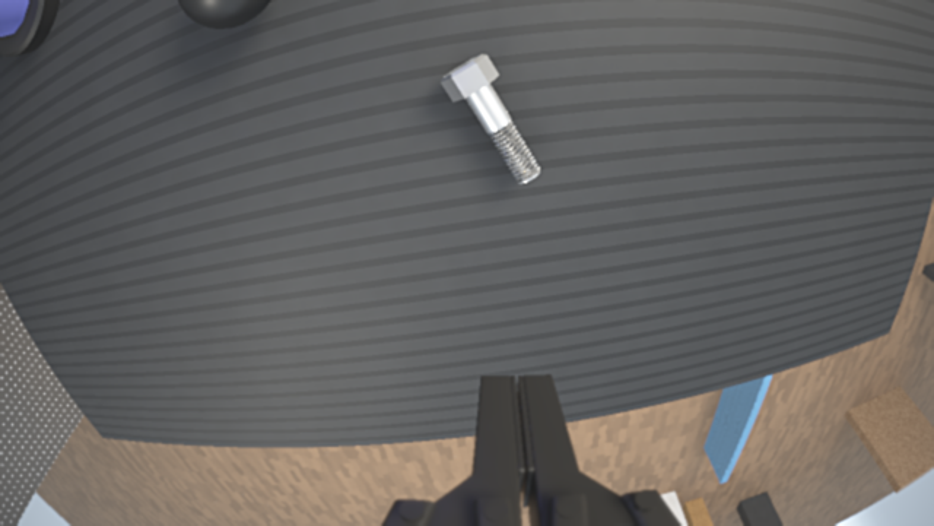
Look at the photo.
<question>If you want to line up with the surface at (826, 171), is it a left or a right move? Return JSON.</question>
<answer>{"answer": "right"}</answer>
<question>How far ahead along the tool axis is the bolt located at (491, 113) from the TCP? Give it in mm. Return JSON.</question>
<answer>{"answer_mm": 153}</answer>
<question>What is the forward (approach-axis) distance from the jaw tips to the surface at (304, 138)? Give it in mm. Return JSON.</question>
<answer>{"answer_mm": 169}</answer>
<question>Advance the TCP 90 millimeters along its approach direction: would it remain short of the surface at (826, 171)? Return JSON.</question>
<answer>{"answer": true}</answer>
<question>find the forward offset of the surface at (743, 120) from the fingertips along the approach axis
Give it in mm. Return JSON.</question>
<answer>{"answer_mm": 180}</answer>
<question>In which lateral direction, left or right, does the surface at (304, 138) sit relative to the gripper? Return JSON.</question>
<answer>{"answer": "left"}</answer>
